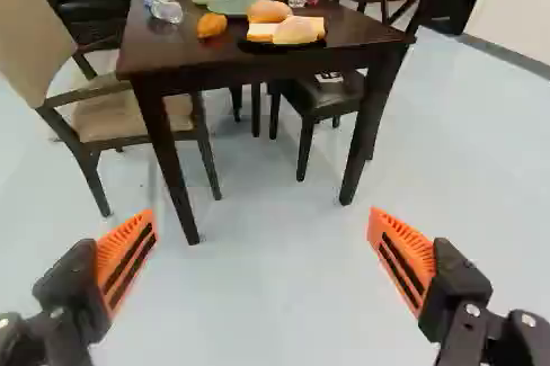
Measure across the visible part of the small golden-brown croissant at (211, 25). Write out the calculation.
Physical span ~ 8.7 cm
Endpoints: (197, 25), (227, 25)
Span in pixels = 227 - 197 = 30 px
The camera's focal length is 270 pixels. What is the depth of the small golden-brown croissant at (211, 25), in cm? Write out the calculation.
Distance = focal length * physical span / span in pixels = 270 * 8.7 / 30 = 78.3 cm
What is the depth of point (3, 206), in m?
1.178
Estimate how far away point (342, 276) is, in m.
0.966
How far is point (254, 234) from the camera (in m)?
1.089
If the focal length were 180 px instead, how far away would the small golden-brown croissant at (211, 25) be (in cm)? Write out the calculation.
Distance = focal length * physical span / span in pixels = 180 * 8.7 / 30 = 52.2 cm
